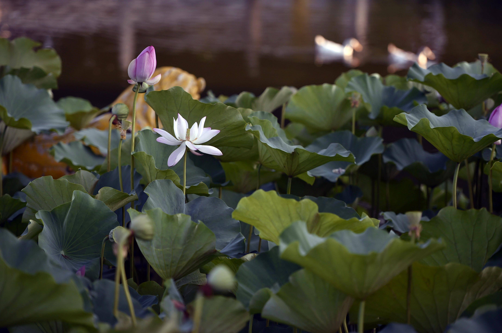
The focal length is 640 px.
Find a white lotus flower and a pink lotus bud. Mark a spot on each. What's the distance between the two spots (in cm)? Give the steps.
White lotus flower: at (188, 139), depth ≈ 177.5 cm
Pink lotus bud: at (143, 67), depth ≈ 184.2 cm
Gap in the image plane ≈ 24.7 cm
Depth gap = 184.2 - 177.5 = 6.7 cm
Total distance = √(gap in the image plane² + depth gap²) = √(24.7² + 6.7²) = 25.6 cm
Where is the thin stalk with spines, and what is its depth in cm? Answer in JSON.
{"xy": [491, 179], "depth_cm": 202.0}
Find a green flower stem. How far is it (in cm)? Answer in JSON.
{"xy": [127, 291], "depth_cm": 141.4}
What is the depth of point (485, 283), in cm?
158.0
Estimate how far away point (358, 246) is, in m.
1.481
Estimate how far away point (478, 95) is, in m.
2.282
